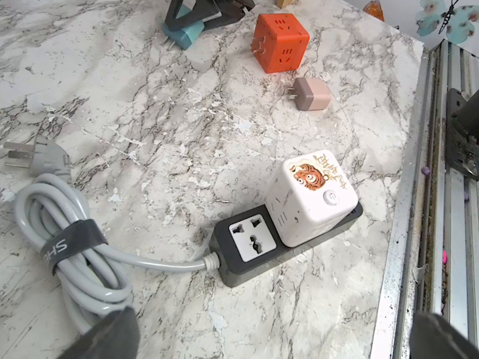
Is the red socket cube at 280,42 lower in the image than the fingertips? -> no
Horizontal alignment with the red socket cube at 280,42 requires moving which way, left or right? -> right
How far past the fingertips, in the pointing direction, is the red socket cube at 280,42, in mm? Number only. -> 383
